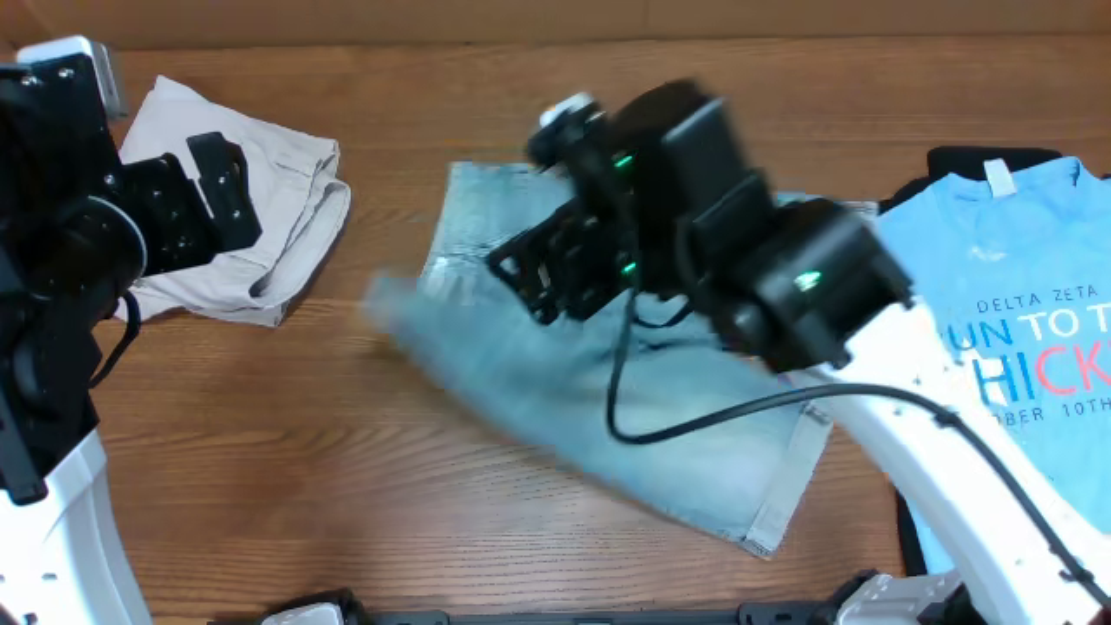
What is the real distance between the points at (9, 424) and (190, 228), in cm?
17.9
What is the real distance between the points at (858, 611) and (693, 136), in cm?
44.5
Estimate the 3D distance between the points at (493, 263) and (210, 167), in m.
0.206
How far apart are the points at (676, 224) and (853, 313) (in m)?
0.123
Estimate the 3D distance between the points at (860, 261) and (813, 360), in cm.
5.6
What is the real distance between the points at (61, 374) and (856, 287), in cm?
35.8
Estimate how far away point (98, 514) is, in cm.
34.0
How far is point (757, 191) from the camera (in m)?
0.434
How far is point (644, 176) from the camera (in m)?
0.433
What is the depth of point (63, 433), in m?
0.320
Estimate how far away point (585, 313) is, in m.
0.533
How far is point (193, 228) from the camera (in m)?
0.447
